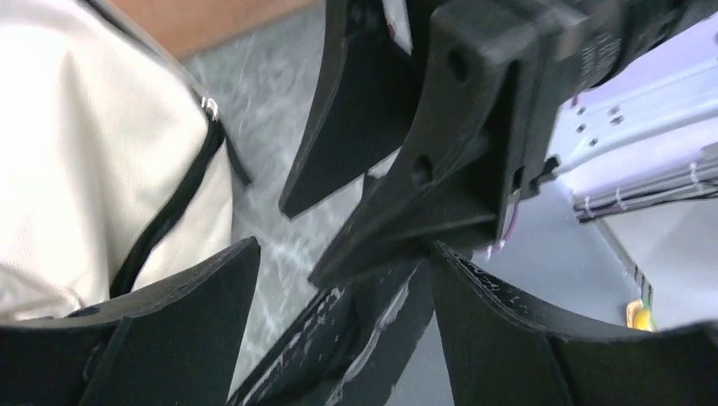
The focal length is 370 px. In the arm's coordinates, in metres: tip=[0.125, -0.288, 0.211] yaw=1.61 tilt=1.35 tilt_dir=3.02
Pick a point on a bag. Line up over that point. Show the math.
Bag: pixel (115, 175)
Going straight down, the gripper lands at: (343, 248)
Gap right in the image ≈ -0.089 m
Gap up in the image ≈ 0.057 m
Image right, in the arm's axes = (cos(yaw), sin(yaw)) = (cos(1.61), sin(1.61)) = (-0.039, 0.999)
Image up, in the arm's axes = (-sin(yaw), cos(yaw)) = (-0.999, -0.039)
Move = gap right · image right + gap up · image up = -0.089 · (-0.039, 0.999) + 0.057 · (-0.999, -0.039) = (-0.053, -0.091) m
New position = tip + move = (0.125, -0.288) + (-0.053, -0.091) = (0.072, -0.379) m
Distance to move = √((-0.053)² + (-0.091)²) = 0.105 m
Lined up already (within 0.02 m)? 0.105 ≥ 0.02, so no
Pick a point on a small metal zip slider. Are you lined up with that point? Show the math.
Small metal zip slider: pixel (210, 106)
Going straight down, the gripper lands at: (343, 248)
Gap right in the image ≈ -0.050 m
Gap up in the image ≈ 0.101 m
Image right, in the arm's axes = (cos(yaw), sin(yaw)) = (cos(1.61), sin(1.61)) = (-0.039, 0.999)
Image up, in the arm's axes = (-sin(yaw), cos(yaw)) = (-0.999, -0.039)
Move = gap right · image right + gap up · image up = -0.050 · (-0.039, 0.999) + 0.101 · (-0.999, -0.039) = (-0.099, -0.054) m
New position = tip + move = (0.125, -0.288) + (-0.099, -0.054) = (0.026, -0.342) m
Distance to move = √((-0.099)² + (-0.054)²) = 0.113 m
Lined up (within 0.02 m)? 0.113 ≥ 0.02, so no
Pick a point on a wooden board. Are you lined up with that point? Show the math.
Wooden board: pixel (190, 24)
Going straight down, the gripper lands at: (343, 248)
Gap right in the image ≈ -0.071 m
Gap up in the image ≈ 0.261 m
Image right, in the arm's axes = (cos(yaw), sin(yaw)) = (cos(1.61), sin(1.61)) = (-0.039, 0.999)
Image up, in the arm's axes = (-sin(yaw), cos(yaw)) = (-0.999, -0.039)
Move = gap right · image right + gap up · image up = -0.071 · (-0.039, 0.999) + 0.261 · (-0.999, -0.039) = (-0.258, -0.081) m
New position = tip + move = (0.125, -0.288) + (-0.258, -0.081) = (-0.133, -0.369) m
Distance to move = √((-0.258)² + (-0.081)²) = 0.270 m
Lined up (within 0.02 m)? 0.270 ≥ 0.02, so no
